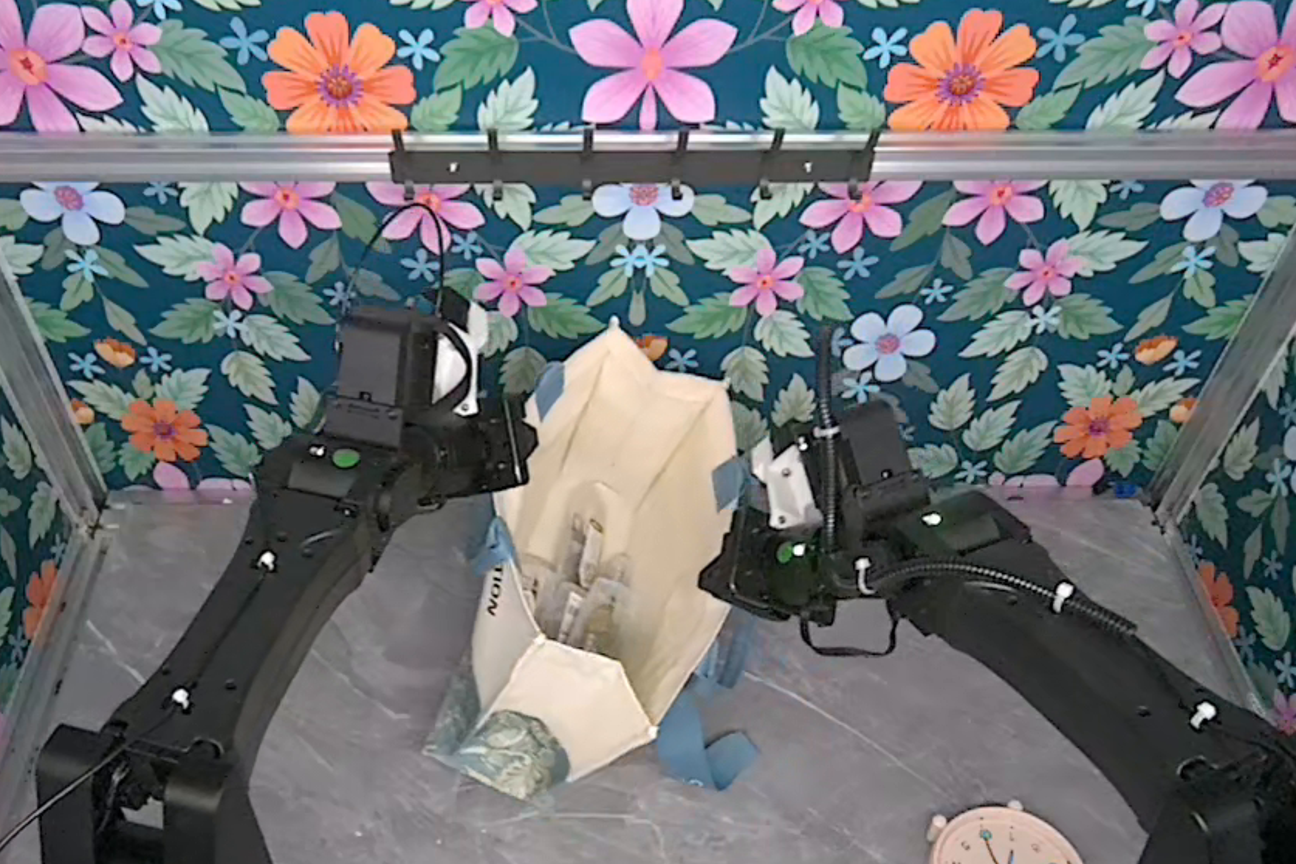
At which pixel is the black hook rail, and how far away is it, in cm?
(494, 163), 94.4 cm
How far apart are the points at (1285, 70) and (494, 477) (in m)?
0.718
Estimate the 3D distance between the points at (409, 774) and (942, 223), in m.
0.690
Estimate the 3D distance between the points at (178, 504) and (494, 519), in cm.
57.3
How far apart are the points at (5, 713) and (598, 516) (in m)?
0.619
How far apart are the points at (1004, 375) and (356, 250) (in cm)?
65.2
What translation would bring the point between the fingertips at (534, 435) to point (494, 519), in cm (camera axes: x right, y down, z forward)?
-2.8, 7.0, -5.9
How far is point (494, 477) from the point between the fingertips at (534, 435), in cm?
10.4
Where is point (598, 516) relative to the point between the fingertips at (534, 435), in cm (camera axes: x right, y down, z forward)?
5.5, 4.7, 21.9
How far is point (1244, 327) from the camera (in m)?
1.087
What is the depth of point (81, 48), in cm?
89.4
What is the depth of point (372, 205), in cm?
99.9
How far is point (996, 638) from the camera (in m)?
0.617
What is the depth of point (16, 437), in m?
1.155
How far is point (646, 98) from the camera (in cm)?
92.7
